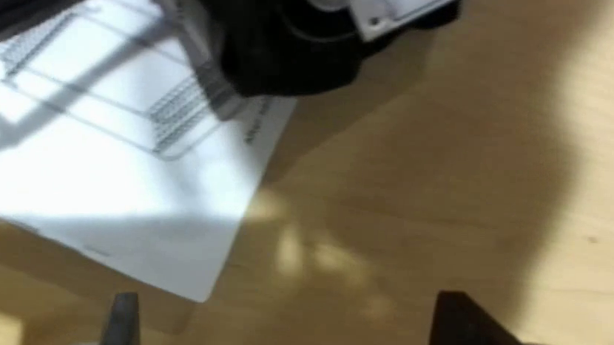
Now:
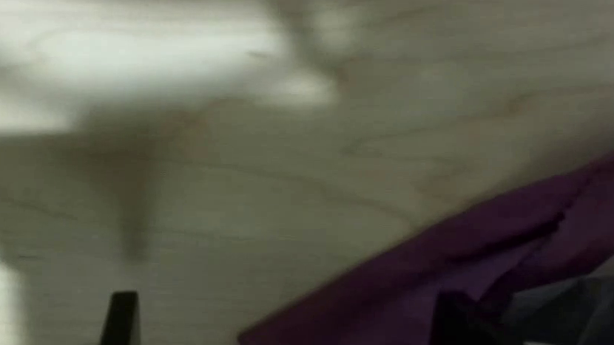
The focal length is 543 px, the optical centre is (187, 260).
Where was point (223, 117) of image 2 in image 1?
out of view
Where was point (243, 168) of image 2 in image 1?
out of view
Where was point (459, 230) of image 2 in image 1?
out of view
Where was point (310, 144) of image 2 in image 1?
out of view
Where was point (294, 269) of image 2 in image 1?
out of view
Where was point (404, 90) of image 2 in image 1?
out of view
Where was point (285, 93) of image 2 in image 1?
out of view
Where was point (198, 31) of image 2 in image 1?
out of view
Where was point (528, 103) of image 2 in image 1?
out of view
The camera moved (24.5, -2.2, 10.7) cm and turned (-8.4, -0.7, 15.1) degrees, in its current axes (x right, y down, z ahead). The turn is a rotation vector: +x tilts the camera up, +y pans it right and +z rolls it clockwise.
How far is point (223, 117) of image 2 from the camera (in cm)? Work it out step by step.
Match in image 1: out of view, so can't triangulate
Estimated depth ≈ 15.5 cm
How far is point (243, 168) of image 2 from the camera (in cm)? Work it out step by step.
Match in image 1: out of view, so can't triangulate
Estimated depth ≈ 16.3 cm
